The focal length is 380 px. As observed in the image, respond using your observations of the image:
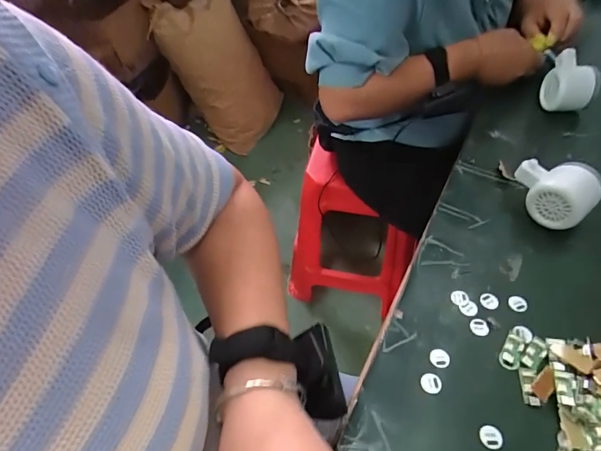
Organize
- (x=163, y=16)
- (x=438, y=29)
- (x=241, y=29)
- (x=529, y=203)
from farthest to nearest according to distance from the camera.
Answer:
1. (x=241, y=29)
2. (x=163, y=16)
3. (x=438, y=29)
4. (x=529, y=203)

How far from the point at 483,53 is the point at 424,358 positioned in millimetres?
508

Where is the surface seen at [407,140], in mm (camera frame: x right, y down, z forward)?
(211, -164, 759)

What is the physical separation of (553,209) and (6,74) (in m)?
0.48

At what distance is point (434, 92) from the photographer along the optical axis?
613 mm

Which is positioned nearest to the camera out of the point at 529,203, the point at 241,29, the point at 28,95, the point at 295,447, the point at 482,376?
the point at 28,95

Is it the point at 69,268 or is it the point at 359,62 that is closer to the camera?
the point at 69,268

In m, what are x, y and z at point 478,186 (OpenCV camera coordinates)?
(0.229, -0.049, 0.492)

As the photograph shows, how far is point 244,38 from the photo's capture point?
5.694 feet

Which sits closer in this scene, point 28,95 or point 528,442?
point 28,95

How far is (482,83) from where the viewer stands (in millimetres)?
662

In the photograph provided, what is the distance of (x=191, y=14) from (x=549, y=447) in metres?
1.94

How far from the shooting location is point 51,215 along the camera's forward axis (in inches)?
7.06

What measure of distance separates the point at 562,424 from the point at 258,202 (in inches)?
12.40

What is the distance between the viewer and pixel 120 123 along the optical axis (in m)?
0.22

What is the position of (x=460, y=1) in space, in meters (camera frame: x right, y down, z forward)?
(0.335, -0.464, 0.823)

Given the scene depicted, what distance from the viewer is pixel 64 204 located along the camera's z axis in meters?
0.18

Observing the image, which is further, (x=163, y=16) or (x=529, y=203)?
(x=163, y=16)

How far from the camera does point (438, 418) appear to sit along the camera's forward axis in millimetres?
303

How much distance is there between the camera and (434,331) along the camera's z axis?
35.4 cm

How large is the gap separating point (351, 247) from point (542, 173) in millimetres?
842

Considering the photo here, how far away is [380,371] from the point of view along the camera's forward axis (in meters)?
0.33

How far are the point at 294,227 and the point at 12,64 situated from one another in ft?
4.53
